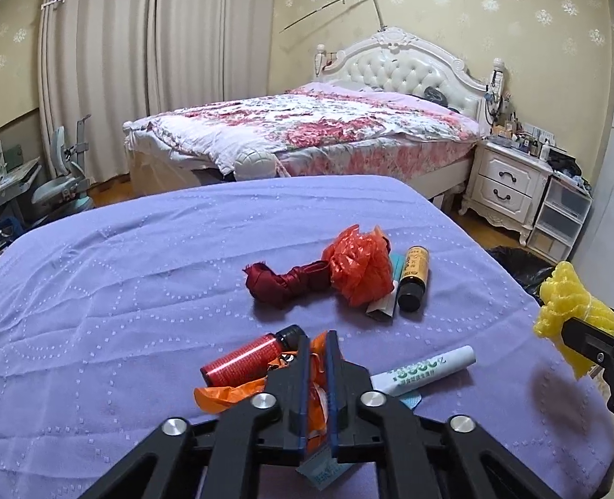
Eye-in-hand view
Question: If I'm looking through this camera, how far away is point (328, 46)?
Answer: 2497 mm.

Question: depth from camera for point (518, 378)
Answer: 155 mm.

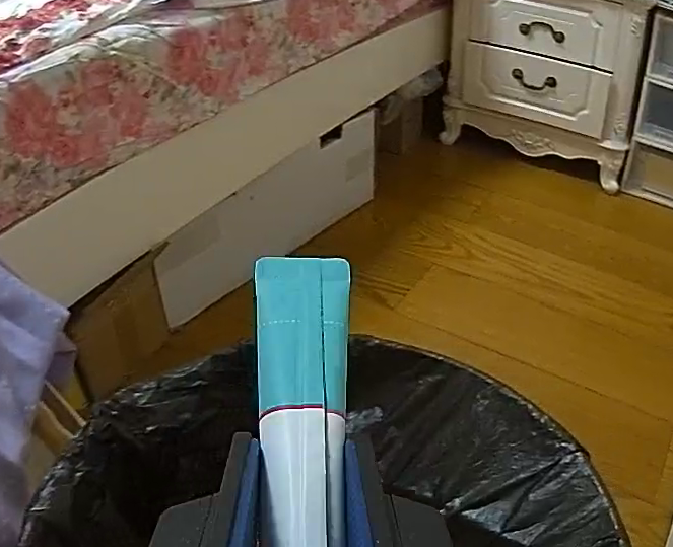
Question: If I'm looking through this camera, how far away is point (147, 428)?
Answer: 299 mm.

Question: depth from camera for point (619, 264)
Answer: 1337 mm.

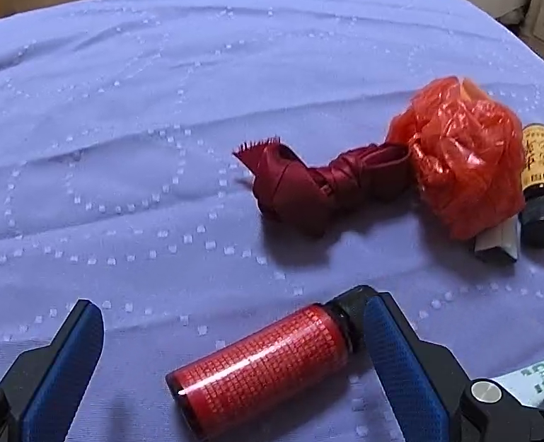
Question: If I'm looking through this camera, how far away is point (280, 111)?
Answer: 222 mm.

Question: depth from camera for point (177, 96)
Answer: 227 mm.

